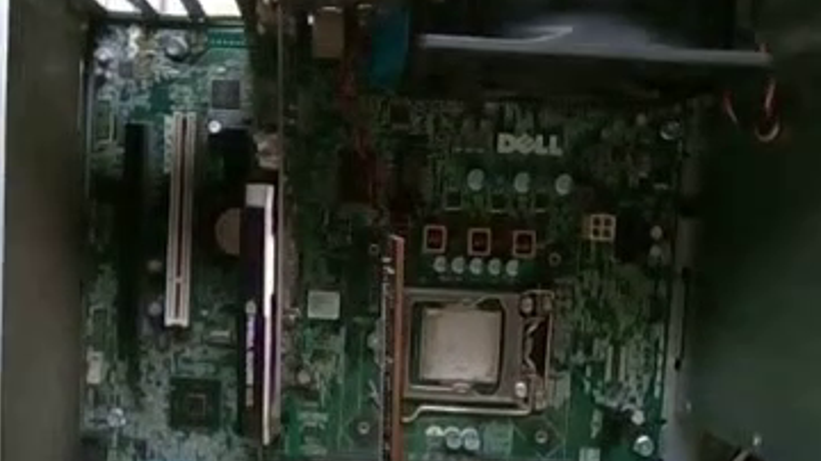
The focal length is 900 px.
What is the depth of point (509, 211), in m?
0.373
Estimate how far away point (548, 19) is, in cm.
22.9
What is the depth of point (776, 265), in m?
0.307
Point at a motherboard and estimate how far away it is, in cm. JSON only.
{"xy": [279, 281], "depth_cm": 30.8}
